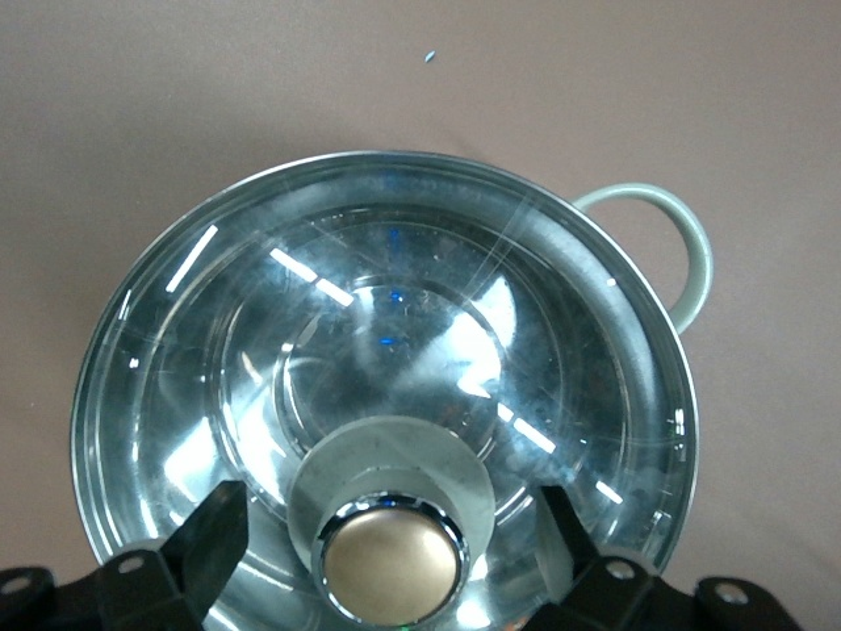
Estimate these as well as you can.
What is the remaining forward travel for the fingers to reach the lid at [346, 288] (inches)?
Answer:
3.7 in
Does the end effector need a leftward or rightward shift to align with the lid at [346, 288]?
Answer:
left
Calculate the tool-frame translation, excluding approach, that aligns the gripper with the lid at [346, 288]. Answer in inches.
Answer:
left 1.1 in, up 2.8 in
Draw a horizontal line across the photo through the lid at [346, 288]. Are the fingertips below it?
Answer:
yes
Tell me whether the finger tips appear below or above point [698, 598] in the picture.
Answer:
above
